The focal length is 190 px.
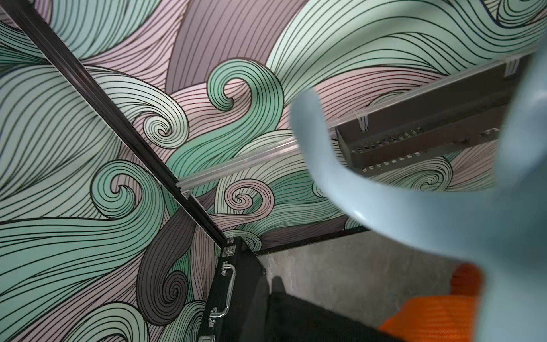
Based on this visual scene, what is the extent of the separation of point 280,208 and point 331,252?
221mm

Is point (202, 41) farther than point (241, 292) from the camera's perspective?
No

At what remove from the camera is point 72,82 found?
1.343ft

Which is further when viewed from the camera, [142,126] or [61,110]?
[142,126]

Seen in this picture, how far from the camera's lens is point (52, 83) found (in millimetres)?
380

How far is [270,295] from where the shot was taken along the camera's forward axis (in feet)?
0.26

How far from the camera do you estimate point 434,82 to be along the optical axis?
1.381 ft

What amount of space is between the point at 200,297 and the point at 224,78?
585 mm

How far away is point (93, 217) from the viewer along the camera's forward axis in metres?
0.38

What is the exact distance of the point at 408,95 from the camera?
0.42 meters

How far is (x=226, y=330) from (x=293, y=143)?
16.71 inches

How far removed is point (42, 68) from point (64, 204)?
0.26m

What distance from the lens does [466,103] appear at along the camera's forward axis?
1.347 ft

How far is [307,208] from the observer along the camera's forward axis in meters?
0.67

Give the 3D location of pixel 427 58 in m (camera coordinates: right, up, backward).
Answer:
(0.335, 0.232, -0.407)

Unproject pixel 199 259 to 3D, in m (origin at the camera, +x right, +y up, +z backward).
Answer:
(-0.229, -0.256, -0.622)

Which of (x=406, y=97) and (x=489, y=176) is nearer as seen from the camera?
(x=406, y=97)
